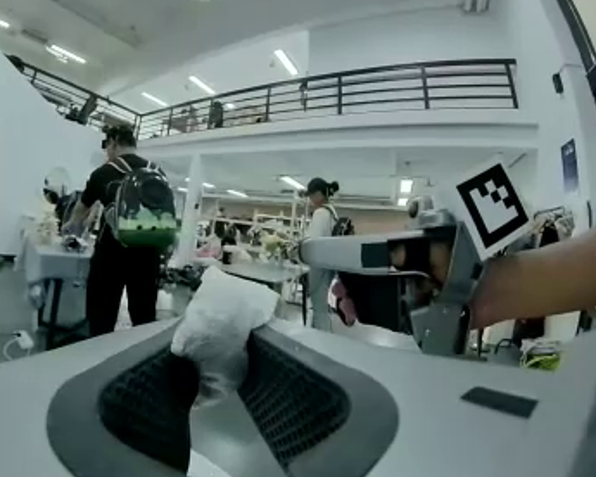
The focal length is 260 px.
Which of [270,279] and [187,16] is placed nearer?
[270,279]

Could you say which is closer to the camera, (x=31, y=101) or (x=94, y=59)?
(x=31, y=101)

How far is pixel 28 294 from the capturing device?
1.084m

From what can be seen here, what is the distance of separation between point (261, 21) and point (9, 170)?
6260mm

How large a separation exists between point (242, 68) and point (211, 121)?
282.4 centimetres

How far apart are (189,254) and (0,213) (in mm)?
3778

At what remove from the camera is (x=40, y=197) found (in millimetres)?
3004

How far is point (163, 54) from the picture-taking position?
6.017 metres

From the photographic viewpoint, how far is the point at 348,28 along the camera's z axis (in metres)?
4.594

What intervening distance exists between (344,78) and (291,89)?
1141mm

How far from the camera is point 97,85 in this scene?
7.184 meters

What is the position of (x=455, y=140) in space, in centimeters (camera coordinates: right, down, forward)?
(245.5, -136.0, 376.2)

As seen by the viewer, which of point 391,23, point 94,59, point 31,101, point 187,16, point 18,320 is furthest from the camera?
point 94,59

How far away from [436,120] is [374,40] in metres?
2.263

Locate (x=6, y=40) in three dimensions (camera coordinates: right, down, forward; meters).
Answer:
(-8.782, -6.094, 3.293)

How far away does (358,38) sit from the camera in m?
4.540

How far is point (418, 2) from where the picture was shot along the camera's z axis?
13.072 ft

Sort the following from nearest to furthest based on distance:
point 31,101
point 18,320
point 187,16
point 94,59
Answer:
point 18,320 → point 31,101 → point 187,16 → point 94,59

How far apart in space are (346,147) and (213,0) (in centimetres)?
513.7

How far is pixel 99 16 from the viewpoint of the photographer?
4.239 metres

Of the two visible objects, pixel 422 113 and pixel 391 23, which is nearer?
pixel 422 113

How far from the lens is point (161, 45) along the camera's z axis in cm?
585.0

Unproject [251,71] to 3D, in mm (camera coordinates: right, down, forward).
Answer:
(-1231, -5253, 7158)
